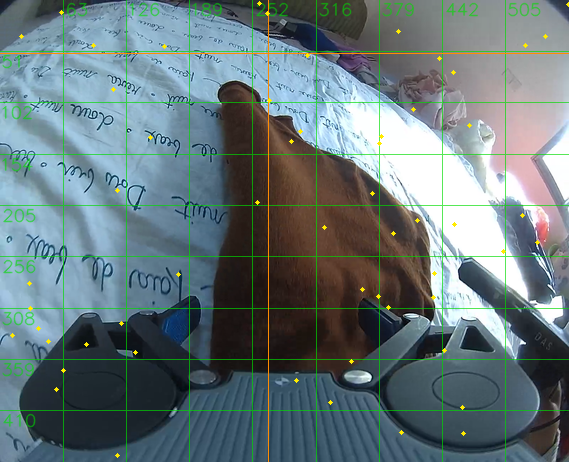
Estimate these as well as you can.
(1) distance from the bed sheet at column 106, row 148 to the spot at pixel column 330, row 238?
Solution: about 7.5 inches
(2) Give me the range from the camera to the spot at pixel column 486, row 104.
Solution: about 53.7 inches
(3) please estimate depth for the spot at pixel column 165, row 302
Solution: about 5.9 inches
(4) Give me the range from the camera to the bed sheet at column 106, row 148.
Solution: about 6.8 inches
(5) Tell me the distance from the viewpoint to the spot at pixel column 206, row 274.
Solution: about 6.8 inches
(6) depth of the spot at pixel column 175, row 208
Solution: about 7.3 inches
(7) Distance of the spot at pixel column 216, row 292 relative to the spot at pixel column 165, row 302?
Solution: about 1.4 inches
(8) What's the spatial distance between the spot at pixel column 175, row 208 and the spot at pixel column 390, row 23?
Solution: about 90.9 inches
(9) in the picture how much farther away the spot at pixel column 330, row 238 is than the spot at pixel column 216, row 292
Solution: about 1.5 inches
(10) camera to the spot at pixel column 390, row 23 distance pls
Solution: about 56.9 inches
